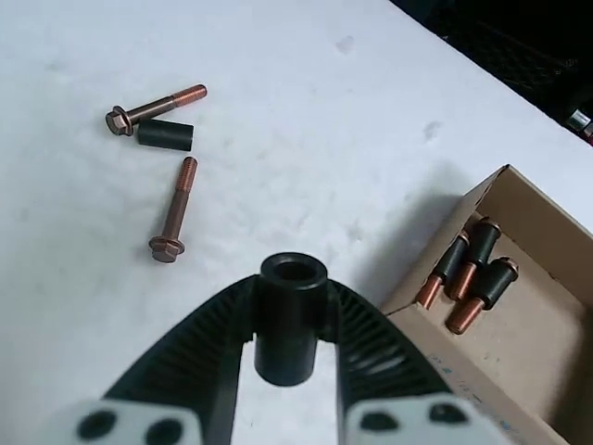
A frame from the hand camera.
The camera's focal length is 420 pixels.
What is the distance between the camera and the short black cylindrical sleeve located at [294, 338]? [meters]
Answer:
About 0.124 meters
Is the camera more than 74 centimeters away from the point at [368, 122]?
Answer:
No
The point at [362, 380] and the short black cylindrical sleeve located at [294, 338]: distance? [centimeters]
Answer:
About 4.0 centimeters
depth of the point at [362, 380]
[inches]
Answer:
About 3.4 inches
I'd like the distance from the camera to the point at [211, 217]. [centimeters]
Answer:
About 27.6 centimeters
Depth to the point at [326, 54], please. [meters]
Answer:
About 0.367 meters
